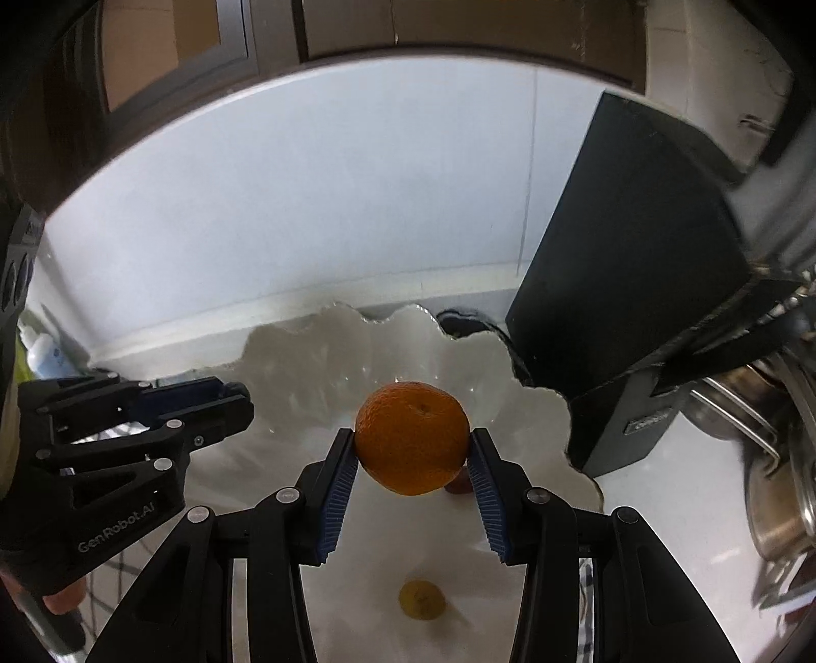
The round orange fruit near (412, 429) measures 4.2 cm across.
